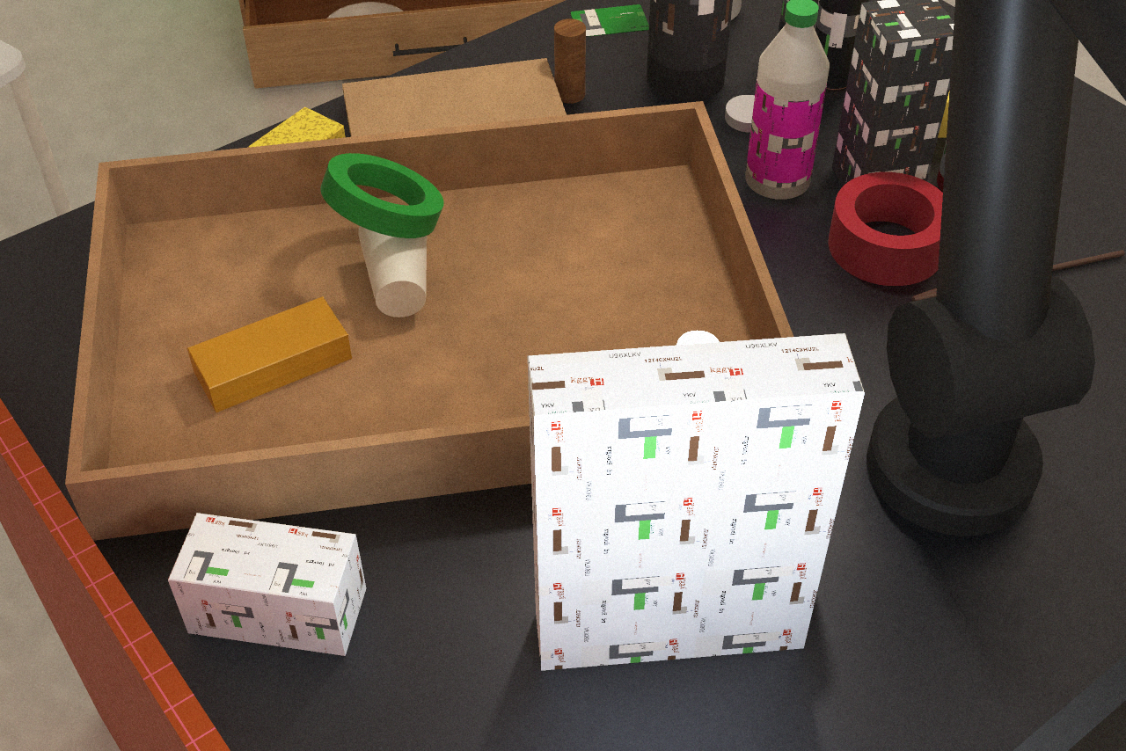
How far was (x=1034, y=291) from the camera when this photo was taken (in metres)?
0.986

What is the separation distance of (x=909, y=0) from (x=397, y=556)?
2.313 ft

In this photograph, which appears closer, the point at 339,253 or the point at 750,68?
the point at 339,253

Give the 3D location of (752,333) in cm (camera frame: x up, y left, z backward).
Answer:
(3.9, -17.5, -126.2)

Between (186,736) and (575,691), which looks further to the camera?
(575,691)

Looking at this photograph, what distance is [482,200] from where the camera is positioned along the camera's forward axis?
1.399 meters

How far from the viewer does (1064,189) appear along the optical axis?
55.59 inches

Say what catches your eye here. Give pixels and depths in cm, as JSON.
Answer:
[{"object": "box", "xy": [269, 583], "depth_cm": 99.9}, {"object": "cup", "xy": [396, 271], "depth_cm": 124.5}]

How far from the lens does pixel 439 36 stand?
291.7 cm

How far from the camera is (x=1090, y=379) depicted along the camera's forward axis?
3.369 ft

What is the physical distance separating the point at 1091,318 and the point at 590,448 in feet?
2.159

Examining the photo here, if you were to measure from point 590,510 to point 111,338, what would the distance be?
564 mm

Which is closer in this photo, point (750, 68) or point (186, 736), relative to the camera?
point (186, 736)

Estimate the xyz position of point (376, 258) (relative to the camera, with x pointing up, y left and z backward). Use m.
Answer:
(0.108, 0.171, -1.262)

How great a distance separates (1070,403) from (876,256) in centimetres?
29.6

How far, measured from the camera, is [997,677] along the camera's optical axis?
3.375 ft

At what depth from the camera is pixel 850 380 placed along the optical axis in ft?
2.741

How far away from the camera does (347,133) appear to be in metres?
1.480
